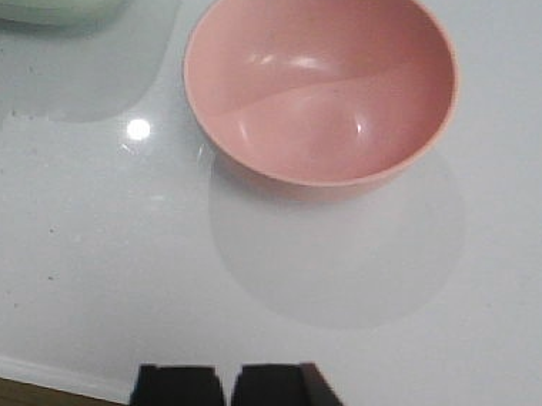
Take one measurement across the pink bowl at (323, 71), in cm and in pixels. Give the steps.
Physical size: about 13.5 cm
Opposite edges: (184, 76), (455, 76)
Size in pixels = 455 - 184 = 271 px
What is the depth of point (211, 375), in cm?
10.5
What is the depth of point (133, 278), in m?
0.37
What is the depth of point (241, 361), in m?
0.35
